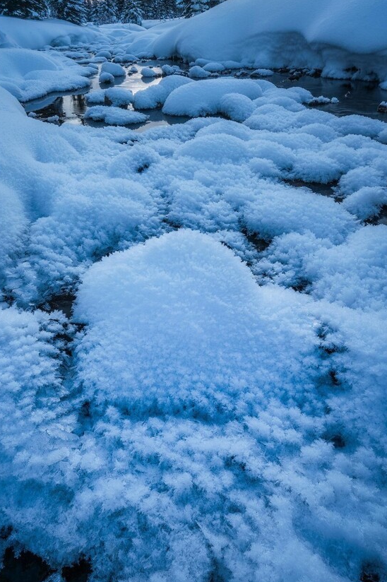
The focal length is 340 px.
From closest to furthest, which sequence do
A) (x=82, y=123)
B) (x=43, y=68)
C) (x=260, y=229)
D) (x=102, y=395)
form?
(x=102, y=395) → (x=260, y=229) → (x=82, y=123) → (x=43, y=68)

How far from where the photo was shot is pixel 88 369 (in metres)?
1.74

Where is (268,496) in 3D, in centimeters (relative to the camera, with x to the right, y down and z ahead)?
(26, 73, 136)

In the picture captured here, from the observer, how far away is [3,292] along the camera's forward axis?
2168mm

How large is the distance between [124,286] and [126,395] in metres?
0.68

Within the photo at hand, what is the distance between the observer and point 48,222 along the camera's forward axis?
8.92 feet

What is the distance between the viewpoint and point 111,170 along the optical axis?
11.9 ft

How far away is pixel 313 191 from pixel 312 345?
87.2 inches

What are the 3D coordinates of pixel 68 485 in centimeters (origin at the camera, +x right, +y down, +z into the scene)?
(-47, 71, 134)

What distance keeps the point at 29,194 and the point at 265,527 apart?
2.93 metres

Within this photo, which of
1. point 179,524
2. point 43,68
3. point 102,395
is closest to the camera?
point 179,524

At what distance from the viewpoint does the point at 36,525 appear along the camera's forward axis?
49.8 inches

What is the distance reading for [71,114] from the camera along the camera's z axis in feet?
20.5

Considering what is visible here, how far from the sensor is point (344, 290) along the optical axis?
2.20 metres

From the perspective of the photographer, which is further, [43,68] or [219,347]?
[43,68]

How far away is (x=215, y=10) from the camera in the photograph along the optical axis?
11.4 meters

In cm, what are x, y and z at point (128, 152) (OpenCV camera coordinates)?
(-79, -168, 393)

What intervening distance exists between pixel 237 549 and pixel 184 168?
134 inches

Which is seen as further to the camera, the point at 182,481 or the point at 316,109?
the point at 316,109

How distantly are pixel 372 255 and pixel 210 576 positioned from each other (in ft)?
6.65

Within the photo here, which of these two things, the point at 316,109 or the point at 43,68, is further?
the point at 43,68

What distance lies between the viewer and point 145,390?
5.39 ft

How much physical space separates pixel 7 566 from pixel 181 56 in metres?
14.6
